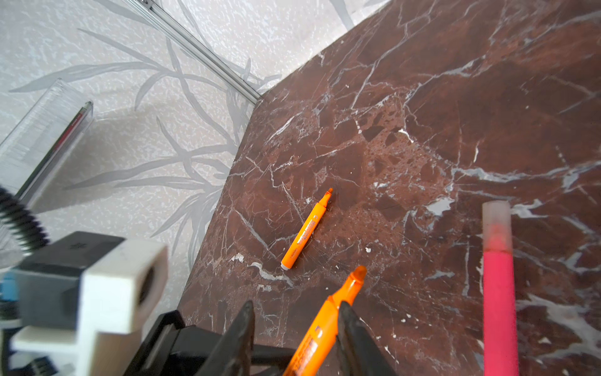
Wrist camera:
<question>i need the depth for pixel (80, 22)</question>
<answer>The depth is 19.2 in.</answer>
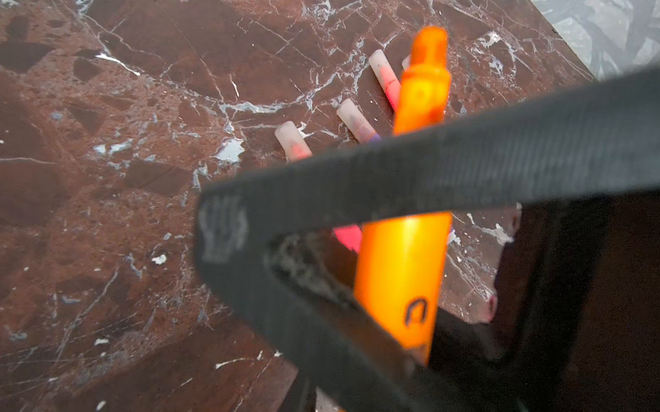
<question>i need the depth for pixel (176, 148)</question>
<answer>The depth is 7.5 in.</answer>
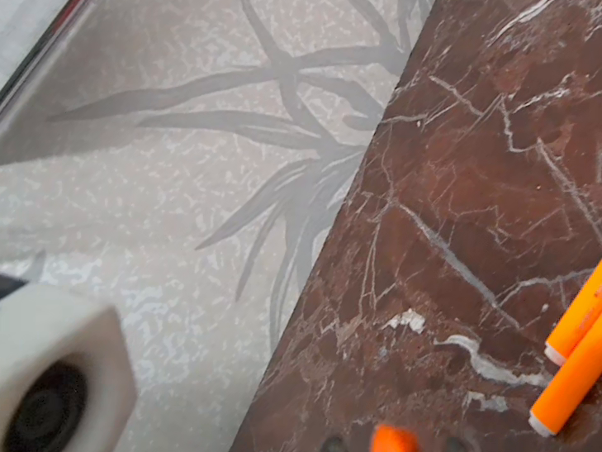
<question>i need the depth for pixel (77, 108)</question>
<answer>The depth is 24.1 in.</answer>
